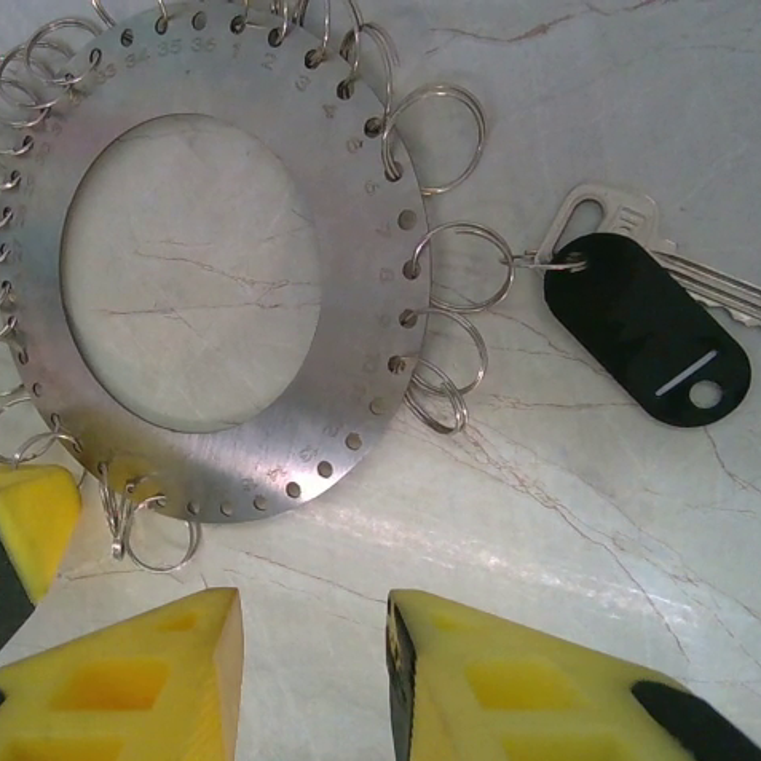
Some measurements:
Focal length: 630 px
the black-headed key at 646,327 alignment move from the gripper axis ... right: 2.8 inches, then up: 1.0 inches
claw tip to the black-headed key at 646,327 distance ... 3.7 inches
